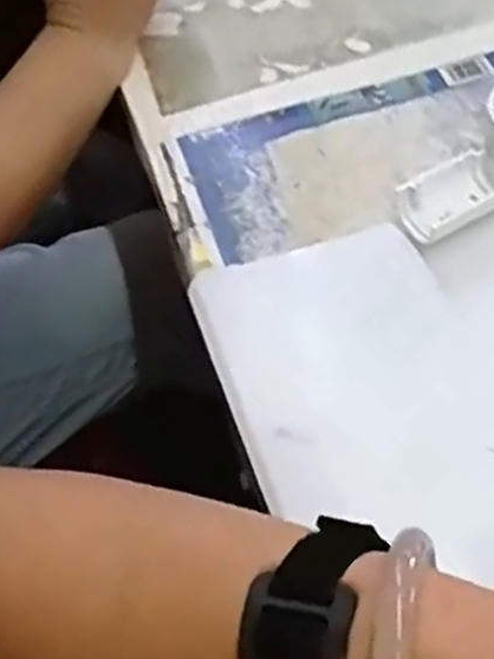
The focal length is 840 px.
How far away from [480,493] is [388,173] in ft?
0.667

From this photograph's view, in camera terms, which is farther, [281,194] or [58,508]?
[281,194]

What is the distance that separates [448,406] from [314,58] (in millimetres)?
261

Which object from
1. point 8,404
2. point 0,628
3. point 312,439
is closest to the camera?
point 0,628

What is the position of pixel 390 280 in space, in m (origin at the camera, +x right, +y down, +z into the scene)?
(0.075, -0.025, 0.435)

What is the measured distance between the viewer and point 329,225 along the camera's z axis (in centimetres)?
47.0

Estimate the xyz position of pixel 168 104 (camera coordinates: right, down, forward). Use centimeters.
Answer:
(-4.7, -13.7, 52.8)

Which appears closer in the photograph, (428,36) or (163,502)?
(163,502)

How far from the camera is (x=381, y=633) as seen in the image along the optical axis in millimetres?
241

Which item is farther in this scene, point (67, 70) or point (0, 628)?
point (67, 70)

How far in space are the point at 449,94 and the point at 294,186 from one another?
12.8 cm

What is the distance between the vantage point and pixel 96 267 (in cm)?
67.7

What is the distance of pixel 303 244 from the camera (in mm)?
465

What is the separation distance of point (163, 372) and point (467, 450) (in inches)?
15.61

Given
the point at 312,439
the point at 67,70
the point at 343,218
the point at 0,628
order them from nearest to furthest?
the point at 0,628
the point at 312,439
the point at 343,218
the point at 67,70

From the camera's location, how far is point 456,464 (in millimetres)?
378

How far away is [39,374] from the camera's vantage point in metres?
0.630

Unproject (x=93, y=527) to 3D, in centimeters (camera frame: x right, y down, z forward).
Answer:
(-5.5, 7.1, 30.6)

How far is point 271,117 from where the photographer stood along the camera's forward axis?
0.522m

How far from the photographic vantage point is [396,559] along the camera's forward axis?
0.253 m

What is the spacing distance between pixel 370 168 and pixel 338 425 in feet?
0.568

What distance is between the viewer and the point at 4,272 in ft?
2.275

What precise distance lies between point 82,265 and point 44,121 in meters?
0.188
